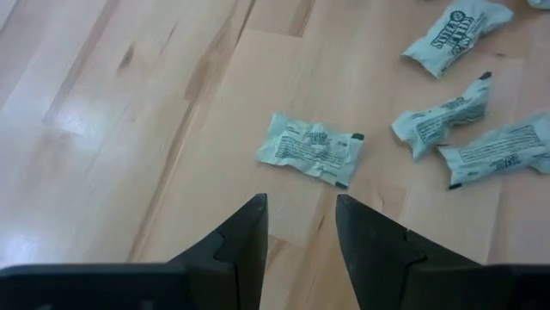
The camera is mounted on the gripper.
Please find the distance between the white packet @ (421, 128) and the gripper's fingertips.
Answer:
Around 8.2 cm.
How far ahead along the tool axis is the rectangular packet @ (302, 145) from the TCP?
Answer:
Around 6.1 cm.
